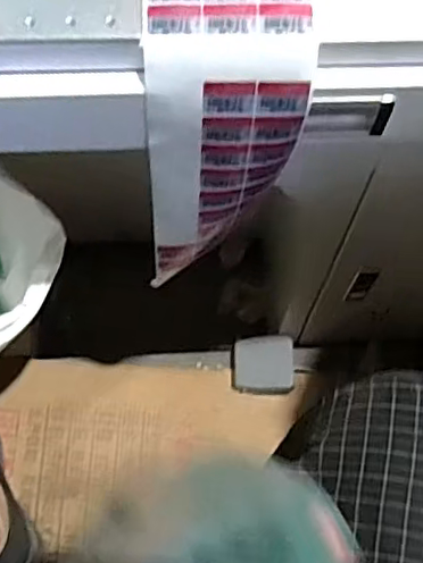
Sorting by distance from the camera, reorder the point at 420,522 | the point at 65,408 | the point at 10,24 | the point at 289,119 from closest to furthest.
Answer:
the point at 420,522
the point at 10,24
the point at 289,119
the point at 65,408

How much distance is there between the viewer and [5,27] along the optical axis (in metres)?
0.43

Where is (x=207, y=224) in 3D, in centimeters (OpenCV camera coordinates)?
(-0.3, -4.6, 56.9)

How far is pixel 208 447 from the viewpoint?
2.825 ft

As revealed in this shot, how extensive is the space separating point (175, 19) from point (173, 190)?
0.13 metres

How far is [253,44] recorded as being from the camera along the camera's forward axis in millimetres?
439

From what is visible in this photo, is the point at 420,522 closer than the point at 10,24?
Yes

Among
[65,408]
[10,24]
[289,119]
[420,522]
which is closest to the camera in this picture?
[420,522]

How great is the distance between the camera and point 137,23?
1.423 ft

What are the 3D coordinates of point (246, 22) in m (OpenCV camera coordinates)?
(0.022, -0.162, 0.441)

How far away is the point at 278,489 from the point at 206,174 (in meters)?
0.30

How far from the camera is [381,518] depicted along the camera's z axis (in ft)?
1.27

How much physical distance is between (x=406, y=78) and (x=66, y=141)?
24.2cm

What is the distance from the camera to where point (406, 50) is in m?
0.45

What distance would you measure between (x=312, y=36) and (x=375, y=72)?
52mm

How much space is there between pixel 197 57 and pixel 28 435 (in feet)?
1.90

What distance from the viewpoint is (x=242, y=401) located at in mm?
877

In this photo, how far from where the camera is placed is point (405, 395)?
1.354 ft

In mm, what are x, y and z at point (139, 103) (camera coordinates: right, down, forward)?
(-48, -117, 463)

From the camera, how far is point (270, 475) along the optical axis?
0.900 feet

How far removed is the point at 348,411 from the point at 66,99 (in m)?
0.28

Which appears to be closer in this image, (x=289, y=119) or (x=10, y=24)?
(x=10, y=24)
